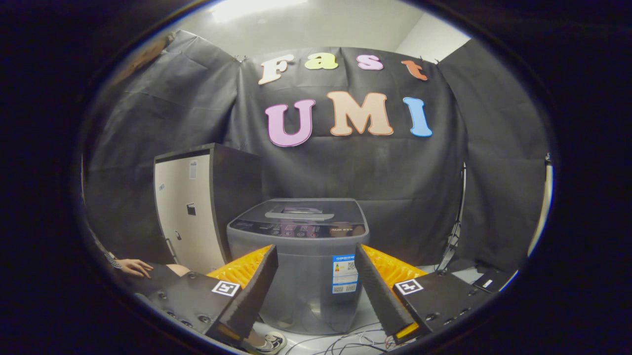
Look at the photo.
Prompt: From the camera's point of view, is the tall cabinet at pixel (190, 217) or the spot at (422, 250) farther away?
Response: The spot at (422, 250).

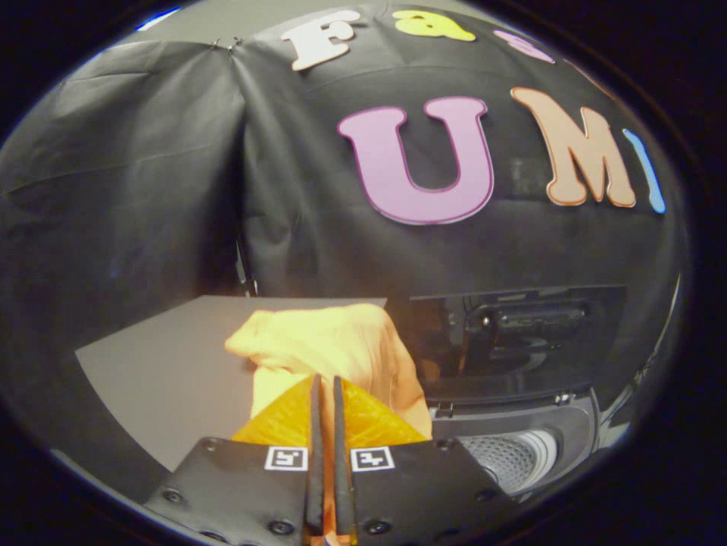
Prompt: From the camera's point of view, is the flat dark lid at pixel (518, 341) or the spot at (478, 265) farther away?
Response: The spot at (478, 265).

